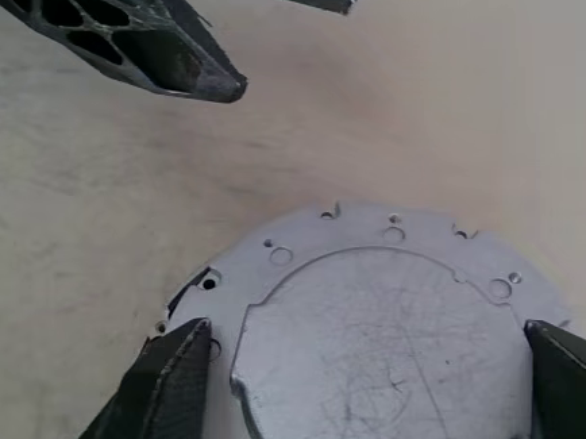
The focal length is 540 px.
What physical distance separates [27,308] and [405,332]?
0.350 ft

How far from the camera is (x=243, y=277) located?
10.9cm

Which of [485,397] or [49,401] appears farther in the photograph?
[49,401]

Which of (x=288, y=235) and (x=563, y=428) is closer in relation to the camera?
(x=563, y=428)

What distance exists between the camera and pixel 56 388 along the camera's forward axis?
134mm

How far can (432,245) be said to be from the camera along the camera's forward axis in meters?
0.11

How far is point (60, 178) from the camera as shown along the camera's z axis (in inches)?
7.04

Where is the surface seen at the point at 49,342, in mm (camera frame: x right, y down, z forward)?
(-65, 33, 142)

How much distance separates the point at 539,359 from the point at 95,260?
0.12 meters

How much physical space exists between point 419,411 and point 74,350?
0.311 feet

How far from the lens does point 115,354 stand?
142 millimetres

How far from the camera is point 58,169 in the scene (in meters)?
0.18

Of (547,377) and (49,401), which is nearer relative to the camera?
(547,377)

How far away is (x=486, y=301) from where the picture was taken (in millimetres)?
104

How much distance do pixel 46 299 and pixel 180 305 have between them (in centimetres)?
6.5

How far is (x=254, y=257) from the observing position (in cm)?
11.1

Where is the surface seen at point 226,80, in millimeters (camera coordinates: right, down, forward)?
(-13, -28, 111)

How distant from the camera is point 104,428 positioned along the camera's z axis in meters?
0.07

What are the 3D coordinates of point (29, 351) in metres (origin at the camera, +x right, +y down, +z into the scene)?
(-0.069, 0.035, 0.140)

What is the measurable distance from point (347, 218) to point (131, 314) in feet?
0.23

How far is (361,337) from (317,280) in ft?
0.05
